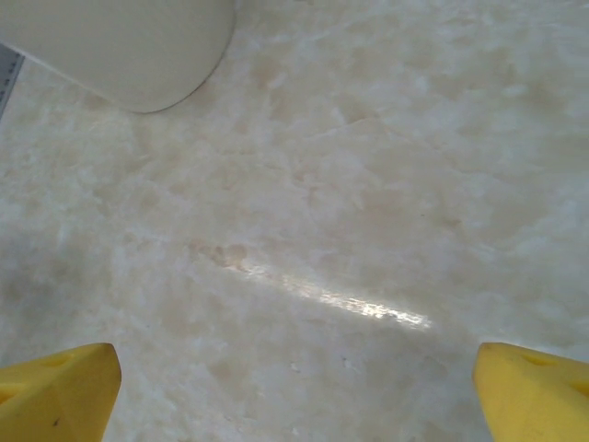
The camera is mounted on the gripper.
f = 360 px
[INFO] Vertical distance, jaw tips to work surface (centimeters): 24.1
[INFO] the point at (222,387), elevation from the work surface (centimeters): 0.0
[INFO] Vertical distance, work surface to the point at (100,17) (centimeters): 14.4
